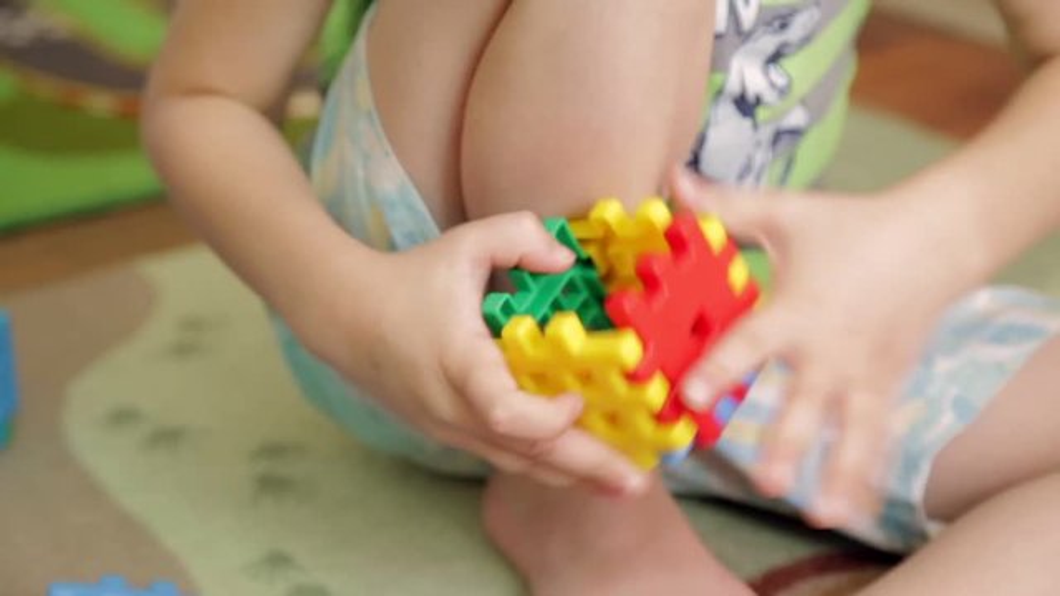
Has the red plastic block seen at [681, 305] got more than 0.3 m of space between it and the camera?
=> Yes
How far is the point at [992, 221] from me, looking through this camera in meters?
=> 0.709
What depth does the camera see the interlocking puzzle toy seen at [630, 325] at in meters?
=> 0.635
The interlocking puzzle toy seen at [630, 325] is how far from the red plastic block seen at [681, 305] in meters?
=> 0.017
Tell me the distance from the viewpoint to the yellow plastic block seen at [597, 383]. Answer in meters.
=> 0.644
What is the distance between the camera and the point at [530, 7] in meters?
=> 0.740
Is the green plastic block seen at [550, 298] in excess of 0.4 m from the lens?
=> Yes
